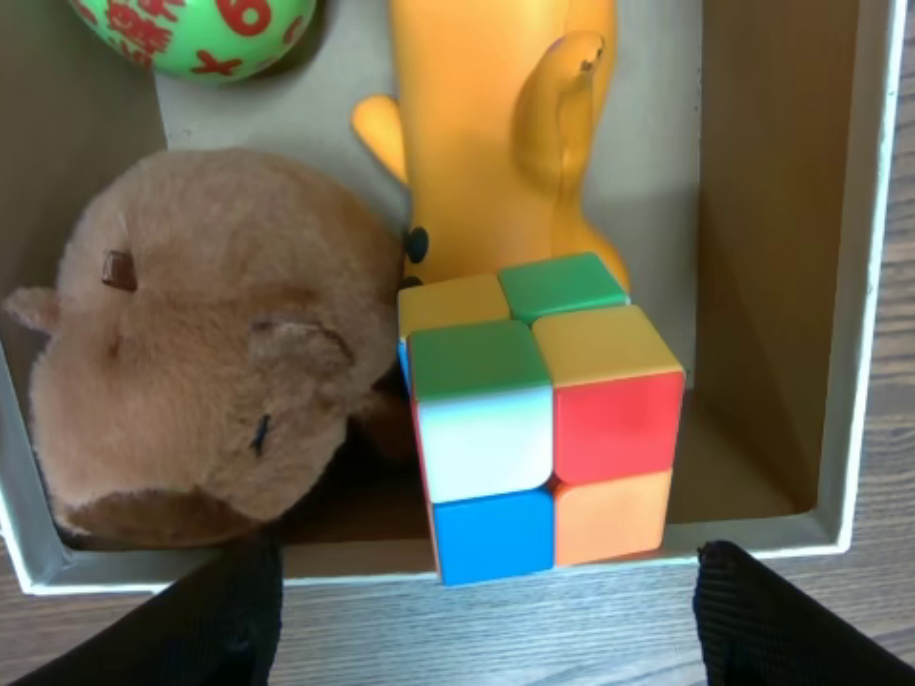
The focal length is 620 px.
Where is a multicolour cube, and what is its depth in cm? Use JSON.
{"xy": [540, 364], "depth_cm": 11.4}
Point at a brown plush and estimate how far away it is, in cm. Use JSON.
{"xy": [214, 361], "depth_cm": 12.5}
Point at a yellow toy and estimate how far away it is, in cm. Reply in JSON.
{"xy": [502, 60], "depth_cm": 14.5}
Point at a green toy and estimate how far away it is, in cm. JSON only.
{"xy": [210, 40], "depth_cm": 15.4}
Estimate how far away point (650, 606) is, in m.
0.261
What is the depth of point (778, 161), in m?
0.153
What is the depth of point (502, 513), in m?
0.121
